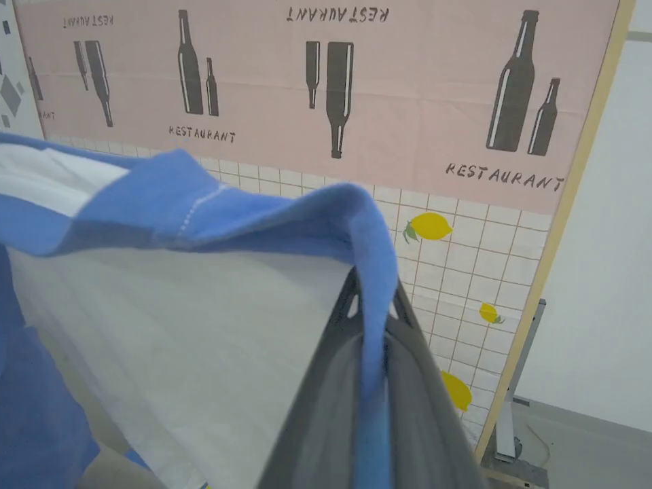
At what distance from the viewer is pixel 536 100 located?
0.444m

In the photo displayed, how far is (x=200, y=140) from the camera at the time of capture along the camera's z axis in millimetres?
734

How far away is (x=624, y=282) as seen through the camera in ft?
2.034

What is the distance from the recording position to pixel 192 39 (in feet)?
2.132

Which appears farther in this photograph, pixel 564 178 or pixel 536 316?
pixel 536 316

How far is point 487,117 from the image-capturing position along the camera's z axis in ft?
1.578

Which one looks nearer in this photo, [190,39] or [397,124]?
[397,124]

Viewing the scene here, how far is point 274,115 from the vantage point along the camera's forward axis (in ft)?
2.090

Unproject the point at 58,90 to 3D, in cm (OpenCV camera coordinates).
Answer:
(-66.3, -38.2, 87.0)

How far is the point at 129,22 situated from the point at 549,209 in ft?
2.844

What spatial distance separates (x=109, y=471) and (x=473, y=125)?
0.682 meters

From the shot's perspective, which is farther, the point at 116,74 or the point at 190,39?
the point at 116,74

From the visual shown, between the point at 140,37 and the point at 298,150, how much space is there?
1.339ft

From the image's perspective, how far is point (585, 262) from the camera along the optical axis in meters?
0.641

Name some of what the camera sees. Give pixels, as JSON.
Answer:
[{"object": "metal stand leg", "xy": [516, 380]}, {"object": "white body panel", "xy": [197, 339]}]

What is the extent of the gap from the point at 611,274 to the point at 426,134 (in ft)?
1.633

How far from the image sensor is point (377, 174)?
58.9 cm

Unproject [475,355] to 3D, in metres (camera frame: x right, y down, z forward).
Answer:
(0.291, 0.217, 0.627)
